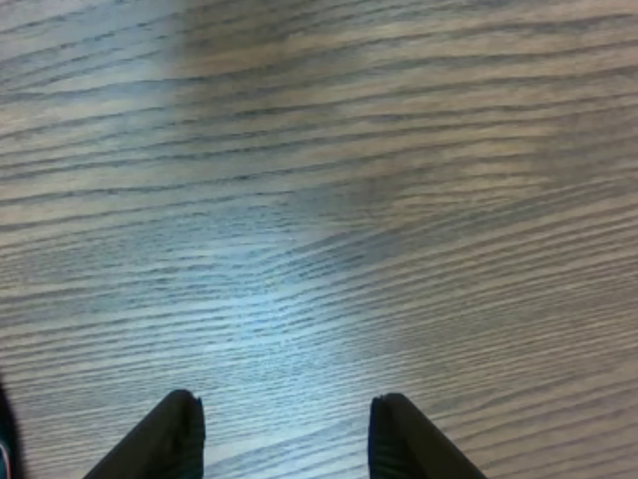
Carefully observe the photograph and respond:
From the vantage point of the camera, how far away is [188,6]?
6.79 inches

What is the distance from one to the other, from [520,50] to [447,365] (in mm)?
130

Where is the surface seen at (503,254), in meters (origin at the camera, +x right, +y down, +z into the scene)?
(0.071, 0.006, 0.229)

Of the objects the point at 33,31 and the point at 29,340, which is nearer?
the point at 33,31

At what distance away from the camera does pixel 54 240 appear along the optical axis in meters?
0.20

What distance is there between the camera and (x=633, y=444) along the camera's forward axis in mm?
287

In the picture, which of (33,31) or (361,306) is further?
(361,306)

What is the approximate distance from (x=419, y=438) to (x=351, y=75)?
138 millimetres

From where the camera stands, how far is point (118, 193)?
0.20 meters

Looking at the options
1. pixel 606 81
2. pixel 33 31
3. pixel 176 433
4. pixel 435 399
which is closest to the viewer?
pixel 176 433

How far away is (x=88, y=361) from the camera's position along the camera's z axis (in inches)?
8.91

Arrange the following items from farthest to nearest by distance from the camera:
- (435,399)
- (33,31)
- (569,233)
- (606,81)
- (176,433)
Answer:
(435,399)
(569,233)
(606,81)
(33,31)
(176,433)

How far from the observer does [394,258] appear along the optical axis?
0.22 metres

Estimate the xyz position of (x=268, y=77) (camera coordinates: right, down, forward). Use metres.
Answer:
(-0.016, -0.053, 0.186)

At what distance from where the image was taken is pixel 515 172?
0.21m

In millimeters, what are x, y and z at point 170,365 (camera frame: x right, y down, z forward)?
(-60, 50, 232)

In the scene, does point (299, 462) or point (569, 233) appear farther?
point (299, 462)

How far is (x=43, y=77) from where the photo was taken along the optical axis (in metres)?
0.18

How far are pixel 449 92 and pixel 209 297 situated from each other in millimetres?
114

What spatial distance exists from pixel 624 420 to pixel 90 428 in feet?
0.79

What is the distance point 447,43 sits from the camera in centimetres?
18.9

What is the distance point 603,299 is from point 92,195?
20.5cm

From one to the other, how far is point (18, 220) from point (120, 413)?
0.09m
